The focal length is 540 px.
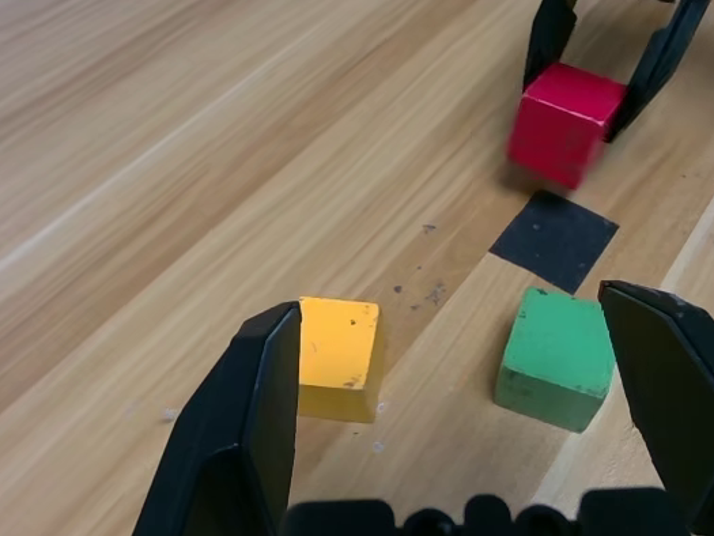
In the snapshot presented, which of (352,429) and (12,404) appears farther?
(12,404)

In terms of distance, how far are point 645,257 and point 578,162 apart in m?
0.063

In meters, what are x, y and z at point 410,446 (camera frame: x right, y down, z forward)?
(0.023, 0.077, 0.228)

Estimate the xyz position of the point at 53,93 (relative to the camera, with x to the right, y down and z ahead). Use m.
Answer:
(-0.226, -0.130, 0.416)

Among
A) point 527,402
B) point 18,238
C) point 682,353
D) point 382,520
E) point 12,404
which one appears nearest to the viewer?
point 382,520

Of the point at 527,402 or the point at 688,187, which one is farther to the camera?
the point at 688,187

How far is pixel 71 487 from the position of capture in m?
0.237

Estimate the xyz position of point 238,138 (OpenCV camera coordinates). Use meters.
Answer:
(-0.077, -0.085, 0.360)

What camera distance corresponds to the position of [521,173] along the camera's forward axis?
312 millimetres

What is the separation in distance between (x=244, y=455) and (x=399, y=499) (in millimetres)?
156

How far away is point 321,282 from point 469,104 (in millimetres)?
163

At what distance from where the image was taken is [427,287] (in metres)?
0.274

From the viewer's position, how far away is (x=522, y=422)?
227 millimetres

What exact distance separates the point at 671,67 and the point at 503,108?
0.120 meters

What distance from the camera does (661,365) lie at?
0.313 feet

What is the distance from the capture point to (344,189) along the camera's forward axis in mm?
322

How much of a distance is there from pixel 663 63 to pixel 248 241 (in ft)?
0.737

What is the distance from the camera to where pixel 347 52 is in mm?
400

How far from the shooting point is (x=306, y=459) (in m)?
0.231

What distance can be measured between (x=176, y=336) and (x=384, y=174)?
149 mm

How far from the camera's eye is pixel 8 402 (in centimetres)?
26.6

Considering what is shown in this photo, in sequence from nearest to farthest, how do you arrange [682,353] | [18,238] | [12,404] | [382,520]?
[382,520] < [682,353] < [12,404] < [18,238]
